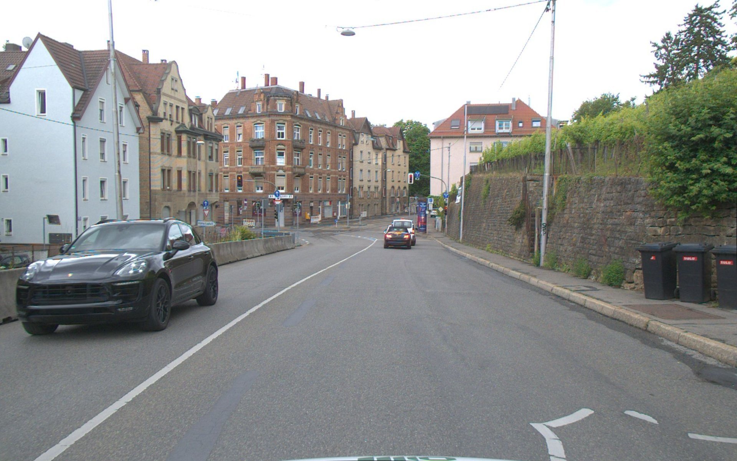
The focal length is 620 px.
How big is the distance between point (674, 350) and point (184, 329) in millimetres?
6950

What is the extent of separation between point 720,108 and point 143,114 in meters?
53.5

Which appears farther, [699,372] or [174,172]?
[174,172]

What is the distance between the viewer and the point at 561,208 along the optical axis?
20.5 m

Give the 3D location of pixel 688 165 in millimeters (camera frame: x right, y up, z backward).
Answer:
(6093, 1134, -12029)

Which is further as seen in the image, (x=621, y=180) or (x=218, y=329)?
(x=621, y=180)

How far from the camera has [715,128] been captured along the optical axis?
460 inches

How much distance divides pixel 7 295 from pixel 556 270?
14.7 metres

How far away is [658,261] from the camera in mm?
12106

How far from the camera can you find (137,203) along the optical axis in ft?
175

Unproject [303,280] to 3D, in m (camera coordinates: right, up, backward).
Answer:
(-1.87, -1.35, -16.25)

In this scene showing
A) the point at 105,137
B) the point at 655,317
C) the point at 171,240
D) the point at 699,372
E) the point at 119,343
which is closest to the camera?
the point at 699,372

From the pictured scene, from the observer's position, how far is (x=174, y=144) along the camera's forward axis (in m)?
60.8

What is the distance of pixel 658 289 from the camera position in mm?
12063

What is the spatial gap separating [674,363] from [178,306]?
23.3ft

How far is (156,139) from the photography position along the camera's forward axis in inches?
2243

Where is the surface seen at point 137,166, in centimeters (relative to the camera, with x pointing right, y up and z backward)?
(-2028, 496, -5313)

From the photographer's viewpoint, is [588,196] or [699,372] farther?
[588,196]

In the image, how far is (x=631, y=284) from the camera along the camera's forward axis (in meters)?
14.1

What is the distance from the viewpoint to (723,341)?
814 cm

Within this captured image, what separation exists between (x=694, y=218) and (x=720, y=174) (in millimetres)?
1281

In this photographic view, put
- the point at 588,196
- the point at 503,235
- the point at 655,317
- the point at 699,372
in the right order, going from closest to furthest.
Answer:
the point at 699,372 < the point at 655,317 < the point at 588,196 < the point at 503,235

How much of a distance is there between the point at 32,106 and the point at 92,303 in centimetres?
4115
